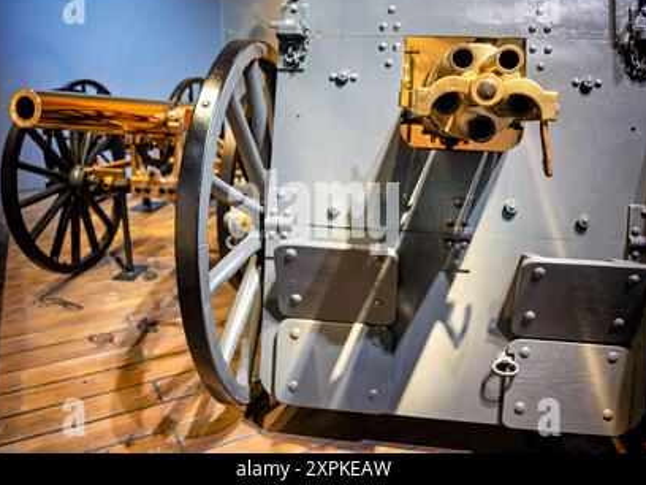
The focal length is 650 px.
In this image, the depth of the brass cannon barrel is roughly 10 ft.
The riveted metal plate at (580,300) has a depth from the camera of 7 ft.
